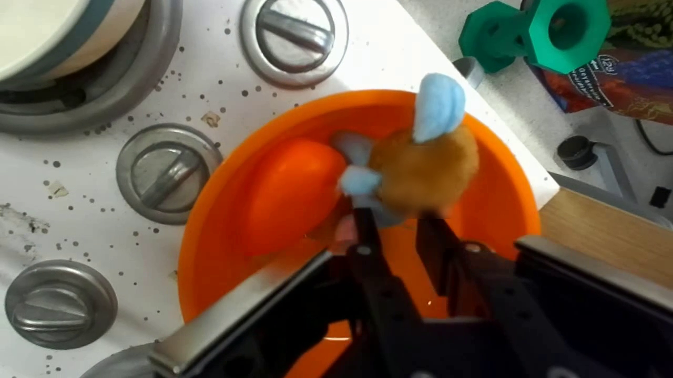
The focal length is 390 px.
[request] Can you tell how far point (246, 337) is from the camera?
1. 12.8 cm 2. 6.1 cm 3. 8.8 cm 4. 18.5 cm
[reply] 3.
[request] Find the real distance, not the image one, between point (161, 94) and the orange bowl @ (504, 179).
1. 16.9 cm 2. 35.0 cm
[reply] 1.
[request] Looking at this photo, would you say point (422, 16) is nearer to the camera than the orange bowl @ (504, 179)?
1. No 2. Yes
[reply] 1.
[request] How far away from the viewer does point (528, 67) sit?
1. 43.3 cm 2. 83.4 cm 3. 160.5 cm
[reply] 2.
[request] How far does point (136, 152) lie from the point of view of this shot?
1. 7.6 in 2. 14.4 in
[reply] 1.
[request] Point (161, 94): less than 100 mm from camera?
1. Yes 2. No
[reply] 2.
